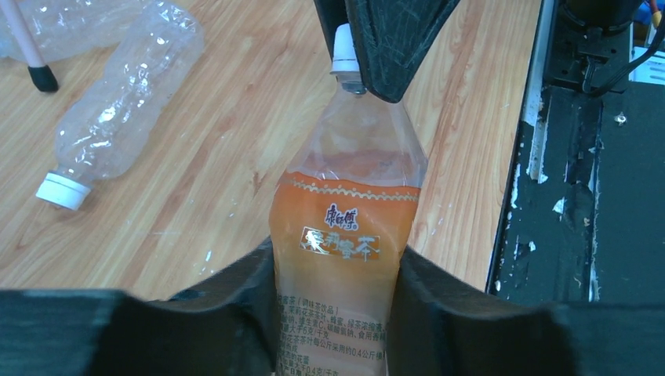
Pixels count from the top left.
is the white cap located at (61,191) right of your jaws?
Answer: Nope
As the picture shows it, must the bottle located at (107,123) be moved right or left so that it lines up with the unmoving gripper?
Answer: Right
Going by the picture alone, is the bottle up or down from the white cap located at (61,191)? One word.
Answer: Up
